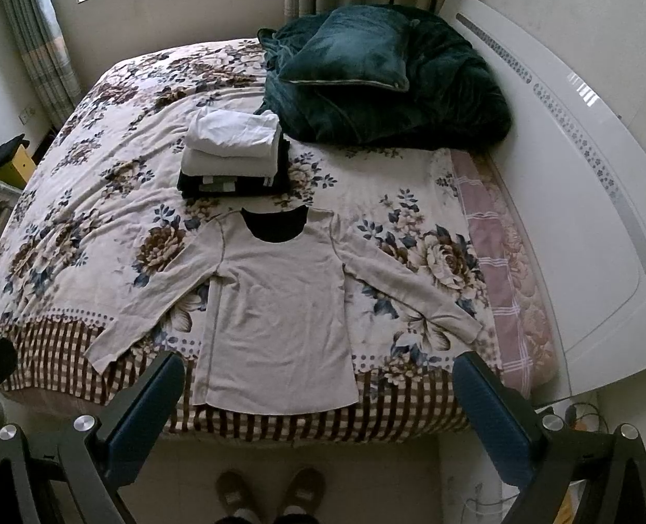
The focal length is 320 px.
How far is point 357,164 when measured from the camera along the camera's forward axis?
92.0cm

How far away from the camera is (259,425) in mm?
573

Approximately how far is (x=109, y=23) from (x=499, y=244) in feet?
7.87

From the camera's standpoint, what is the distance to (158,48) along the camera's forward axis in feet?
4.92

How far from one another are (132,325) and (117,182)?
50.1 cm

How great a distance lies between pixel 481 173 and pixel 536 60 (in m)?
0.47

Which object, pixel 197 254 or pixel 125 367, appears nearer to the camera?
pixel 125 367

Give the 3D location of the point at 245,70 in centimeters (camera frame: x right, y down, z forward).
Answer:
(-32.6, -81.7, 115.6)

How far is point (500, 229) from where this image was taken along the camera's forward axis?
84.8cm

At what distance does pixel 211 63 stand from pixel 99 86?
0.67m

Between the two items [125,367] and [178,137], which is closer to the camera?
[125,367]

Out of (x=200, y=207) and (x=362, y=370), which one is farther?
(x=200, y=207)

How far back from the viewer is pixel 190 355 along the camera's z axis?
619mm

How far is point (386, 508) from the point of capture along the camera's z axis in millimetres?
835

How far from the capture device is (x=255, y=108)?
102.6 cm

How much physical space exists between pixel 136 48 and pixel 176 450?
2234 millimetres

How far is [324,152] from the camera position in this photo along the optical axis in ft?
3.07

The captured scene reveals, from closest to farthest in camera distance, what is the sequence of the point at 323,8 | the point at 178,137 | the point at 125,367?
1. the point at 125,367
2. the point at 178,137
3. the point at 323,8

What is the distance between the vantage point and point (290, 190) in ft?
2.81

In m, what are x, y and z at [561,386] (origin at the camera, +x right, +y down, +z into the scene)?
(0.661, 0.346, 0.651)

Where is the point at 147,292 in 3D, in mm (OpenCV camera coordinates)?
(-418, 72, 676)

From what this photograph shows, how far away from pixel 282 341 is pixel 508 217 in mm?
777

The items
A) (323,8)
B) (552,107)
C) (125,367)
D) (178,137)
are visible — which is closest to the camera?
(125,367)
